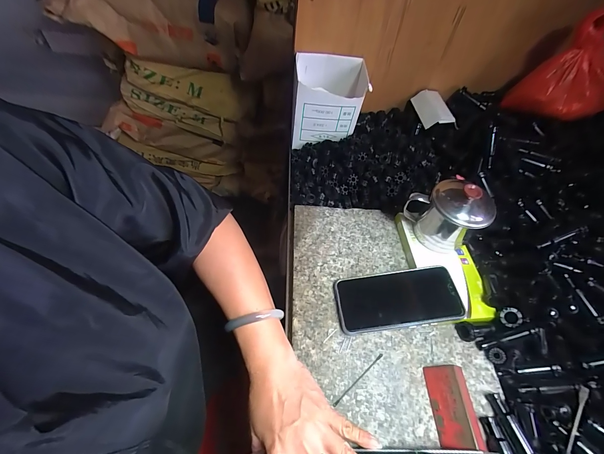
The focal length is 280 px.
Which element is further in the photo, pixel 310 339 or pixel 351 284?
pixel 351 284

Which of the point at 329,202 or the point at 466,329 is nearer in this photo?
the point at 466,329

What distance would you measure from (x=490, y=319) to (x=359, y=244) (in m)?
0.200

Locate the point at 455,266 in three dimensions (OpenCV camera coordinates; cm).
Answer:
(23.1, 5.9, 41.5)

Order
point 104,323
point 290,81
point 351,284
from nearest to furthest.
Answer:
point 104,323, point 351,284, point 290,81

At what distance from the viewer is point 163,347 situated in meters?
0.278

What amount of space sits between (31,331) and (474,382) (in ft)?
1.440

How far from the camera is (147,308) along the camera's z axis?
0.878 feet

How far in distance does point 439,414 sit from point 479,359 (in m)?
0.096

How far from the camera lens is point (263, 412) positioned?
278mm

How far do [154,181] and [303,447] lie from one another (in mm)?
289

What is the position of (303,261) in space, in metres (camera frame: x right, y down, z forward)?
(0.001, 0.051, 0.414)

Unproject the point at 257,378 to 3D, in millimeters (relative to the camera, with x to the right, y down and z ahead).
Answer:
(-48, 162, 296)

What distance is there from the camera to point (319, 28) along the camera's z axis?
1.664ft

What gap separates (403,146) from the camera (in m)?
0.486

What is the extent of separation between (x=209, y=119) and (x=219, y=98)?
112mm

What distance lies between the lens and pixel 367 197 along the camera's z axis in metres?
0.490

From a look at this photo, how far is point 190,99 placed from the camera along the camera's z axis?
3.319ft

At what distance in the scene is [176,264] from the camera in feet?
0.982

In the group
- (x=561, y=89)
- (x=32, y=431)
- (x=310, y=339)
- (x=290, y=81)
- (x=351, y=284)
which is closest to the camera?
(x=32, y=431)

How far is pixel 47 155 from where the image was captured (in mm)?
189

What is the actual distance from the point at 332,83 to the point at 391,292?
39.2cm
